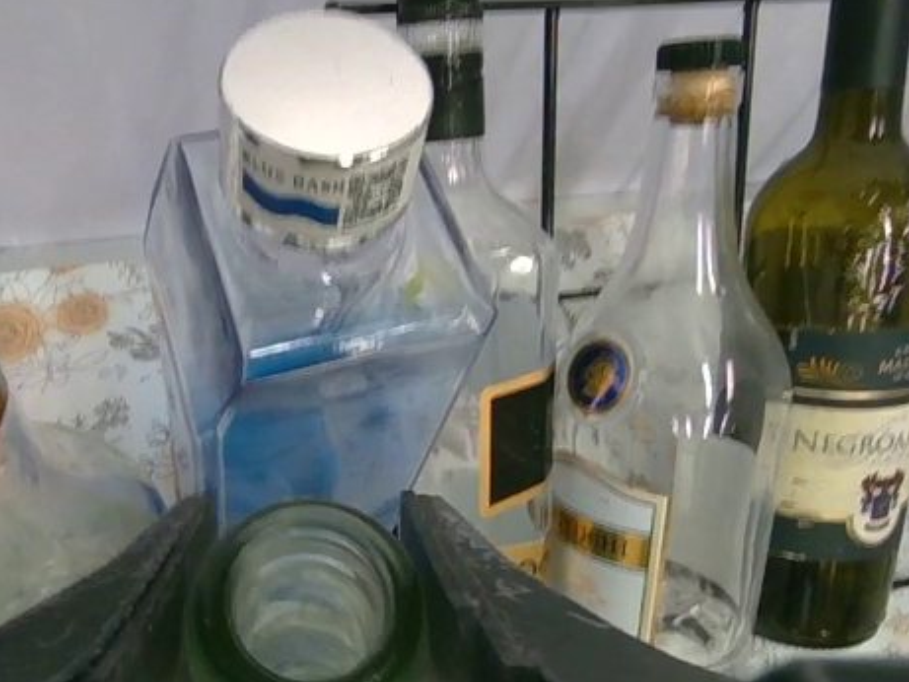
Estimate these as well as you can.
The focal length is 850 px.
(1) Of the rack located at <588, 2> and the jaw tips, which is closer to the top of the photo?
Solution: The rack located at <588, 2>
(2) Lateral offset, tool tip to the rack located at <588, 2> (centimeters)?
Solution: right: 10
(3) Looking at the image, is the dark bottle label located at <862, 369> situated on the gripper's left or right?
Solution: right
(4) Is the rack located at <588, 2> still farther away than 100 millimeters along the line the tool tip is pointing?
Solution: Yep
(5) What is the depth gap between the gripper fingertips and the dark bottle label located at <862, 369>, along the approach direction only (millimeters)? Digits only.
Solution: 139
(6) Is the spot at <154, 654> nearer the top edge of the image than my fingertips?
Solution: Nope
